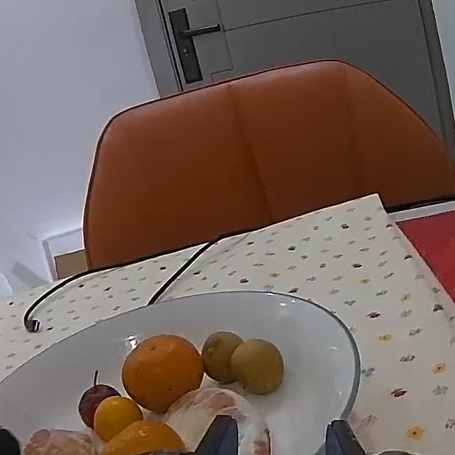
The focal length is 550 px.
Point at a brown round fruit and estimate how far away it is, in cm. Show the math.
Position in the image: (257, 365)
Edges: (257, 339), (257, 393)
Span in the image = 393 − 339 = 54 px
Actual span ≈ 2.7 cm
Depth = focal length × actual span ÷ span in the image = 550 × 2.7 ÷ 54 = 27.5 cm
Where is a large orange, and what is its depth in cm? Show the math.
Position in the image: (163, 369)
Edges: (128, 395), (194, 346)
Span in the image = √((194 − 128)² + (395 − 346)²) = 82 px
Actual span ≈ 4.3 cm
Depth = focal length × actual span ÷ span in the image = 550 × 4.3 ÷ 82 = 28.8 cm
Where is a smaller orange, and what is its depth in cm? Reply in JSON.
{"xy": [147, 435], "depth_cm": 21.4}
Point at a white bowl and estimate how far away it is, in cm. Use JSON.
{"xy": [40, 395], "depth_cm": 29.5}
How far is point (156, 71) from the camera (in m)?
1.555
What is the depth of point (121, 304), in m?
0.460
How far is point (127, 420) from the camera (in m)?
0.260
